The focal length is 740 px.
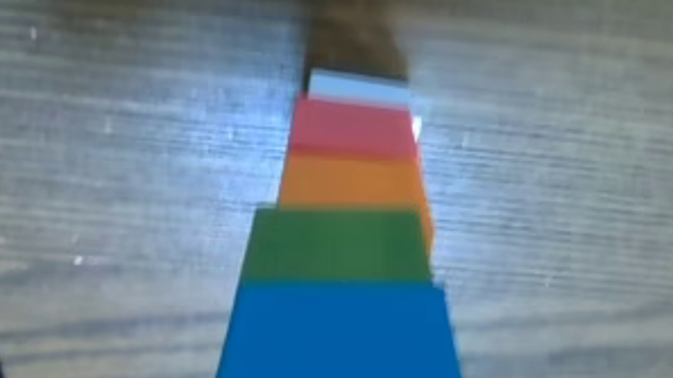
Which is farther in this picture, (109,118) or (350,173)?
(109,118)

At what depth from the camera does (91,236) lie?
208mm

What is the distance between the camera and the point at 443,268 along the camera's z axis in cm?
21.3

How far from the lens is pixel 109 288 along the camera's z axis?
215mm

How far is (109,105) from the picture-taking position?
0.630 ft

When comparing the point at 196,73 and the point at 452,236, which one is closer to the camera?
the point at 196,73

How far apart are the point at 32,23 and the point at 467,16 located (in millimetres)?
108

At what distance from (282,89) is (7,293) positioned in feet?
0.329

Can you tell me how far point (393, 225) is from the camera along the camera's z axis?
11.6 cm

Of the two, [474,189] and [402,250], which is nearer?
[402,250]

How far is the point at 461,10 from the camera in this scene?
18.2 centimetres

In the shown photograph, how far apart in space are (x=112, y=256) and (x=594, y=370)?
147 mm

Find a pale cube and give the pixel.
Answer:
[359, 87]

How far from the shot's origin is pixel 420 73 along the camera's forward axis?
0.188 meters

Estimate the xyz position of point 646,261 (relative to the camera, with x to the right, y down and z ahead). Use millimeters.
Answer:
(89, 21, 212)

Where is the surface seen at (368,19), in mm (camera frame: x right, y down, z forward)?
(8, -42, 183)

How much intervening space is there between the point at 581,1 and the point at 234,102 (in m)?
0.091

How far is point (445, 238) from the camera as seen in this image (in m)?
0.209
